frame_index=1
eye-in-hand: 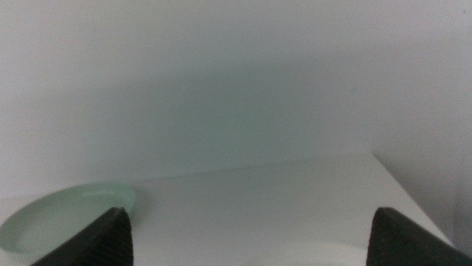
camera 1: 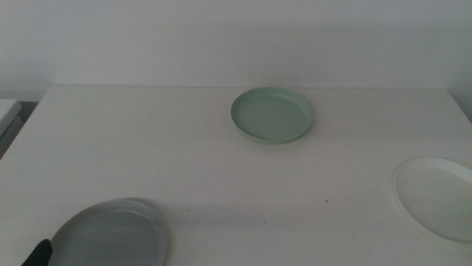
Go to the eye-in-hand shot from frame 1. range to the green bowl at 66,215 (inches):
23.8
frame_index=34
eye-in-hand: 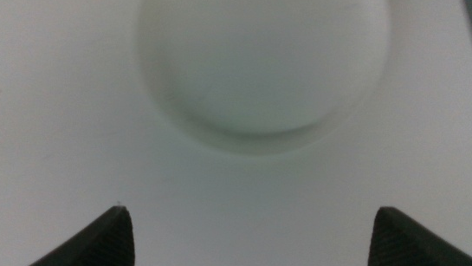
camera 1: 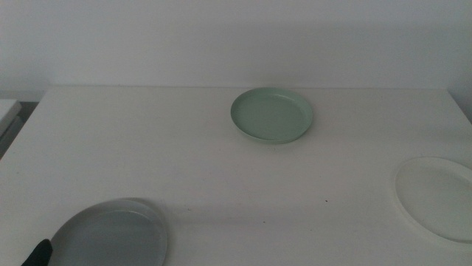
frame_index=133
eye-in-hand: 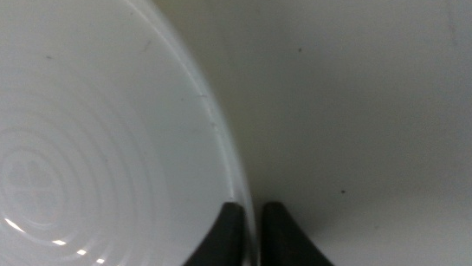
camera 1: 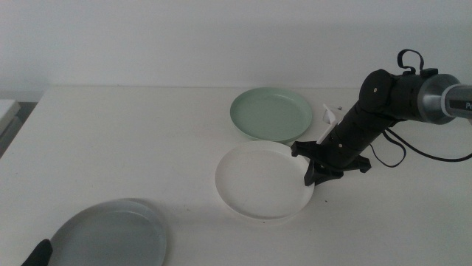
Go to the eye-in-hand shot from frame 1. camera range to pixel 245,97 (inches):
25.1
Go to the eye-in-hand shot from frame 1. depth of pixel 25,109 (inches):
24.7
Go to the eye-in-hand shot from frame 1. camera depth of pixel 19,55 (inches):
23.6
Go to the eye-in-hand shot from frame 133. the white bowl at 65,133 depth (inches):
5.1
